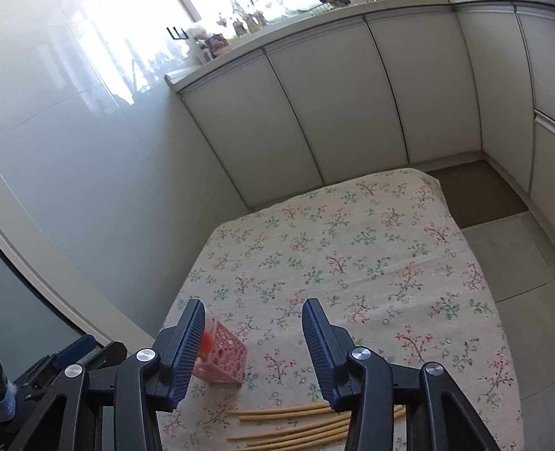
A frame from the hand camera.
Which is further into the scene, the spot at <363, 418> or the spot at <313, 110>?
spot at <313, 110>

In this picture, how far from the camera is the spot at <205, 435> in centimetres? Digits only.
27.7

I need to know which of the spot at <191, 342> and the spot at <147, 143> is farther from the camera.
spot at <147, 143>

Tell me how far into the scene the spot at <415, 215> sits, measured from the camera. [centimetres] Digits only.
45.9

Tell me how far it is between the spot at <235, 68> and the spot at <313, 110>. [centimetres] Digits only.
34.6

